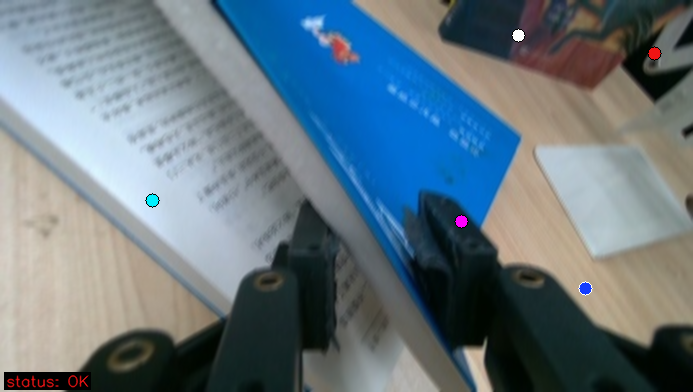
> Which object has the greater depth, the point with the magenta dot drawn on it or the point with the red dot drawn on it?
The point with the red dot drawn on it.
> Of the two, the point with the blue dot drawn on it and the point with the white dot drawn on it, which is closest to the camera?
The point with the blue dot drawn on it.
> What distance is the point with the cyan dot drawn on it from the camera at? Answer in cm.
13.1 cm.
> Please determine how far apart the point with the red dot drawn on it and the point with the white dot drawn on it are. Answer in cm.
11.9 cm.
